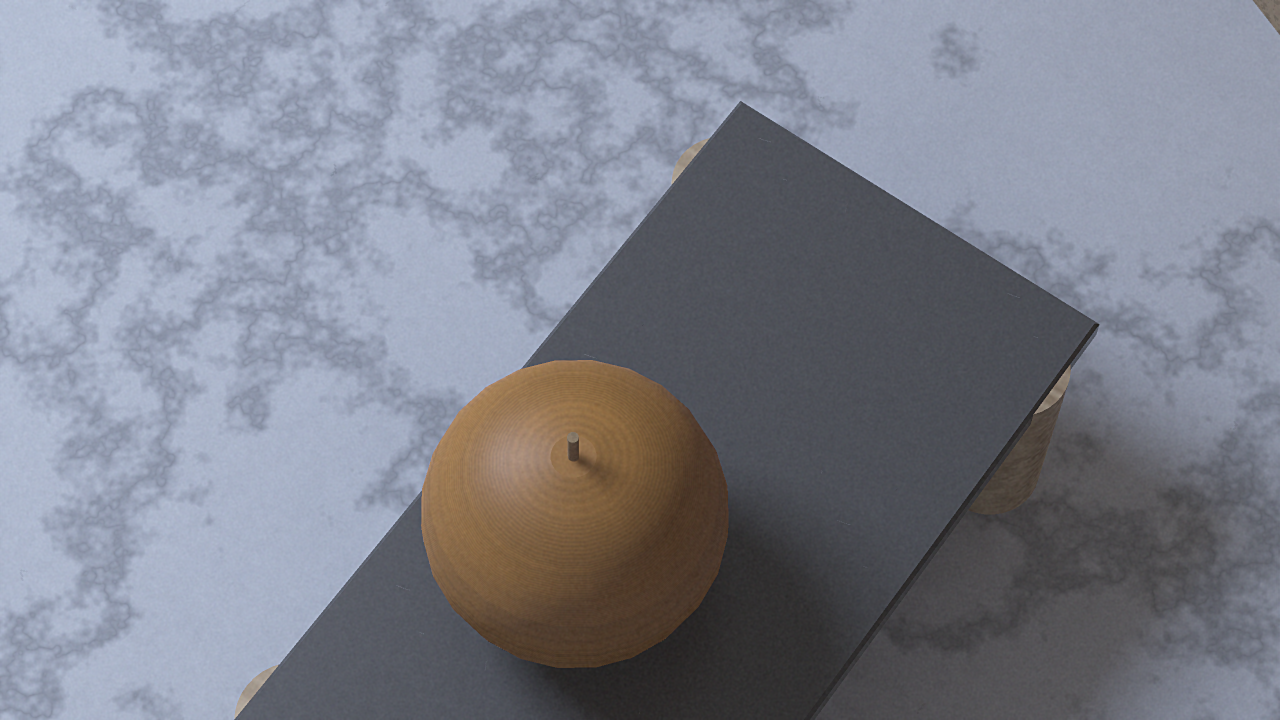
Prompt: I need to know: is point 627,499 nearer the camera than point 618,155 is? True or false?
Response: True.

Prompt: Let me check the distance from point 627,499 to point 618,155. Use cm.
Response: 19.9 cm.

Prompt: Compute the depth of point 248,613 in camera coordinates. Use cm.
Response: 79.2 cm.

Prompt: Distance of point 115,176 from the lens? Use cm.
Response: 84.6 cm.

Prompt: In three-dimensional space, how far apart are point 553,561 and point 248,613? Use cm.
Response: 14.9 cm.

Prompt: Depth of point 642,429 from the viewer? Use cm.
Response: 67.9 cm.

